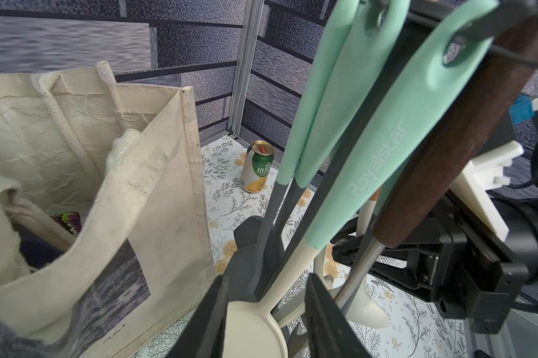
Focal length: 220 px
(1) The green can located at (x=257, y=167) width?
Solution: In reality, the green can located at (x=257, y=167) is 6.4 cm wide.
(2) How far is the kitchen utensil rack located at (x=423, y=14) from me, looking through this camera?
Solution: The kitchen utensil rack located at (x=423, y=14) lies at roughly 8.3 cm from the camera.
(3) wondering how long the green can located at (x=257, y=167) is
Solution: A ruler laid along the green can located at (x=257, y=167) would read about 12.4 cm.
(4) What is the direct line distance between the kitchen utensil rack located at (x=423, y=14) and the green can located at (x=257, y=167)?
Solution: The green can located at (x=257, y=167) lies at a distance from the kitchen utensil rack located at (x=423, y=14) of about 43.9 cm.
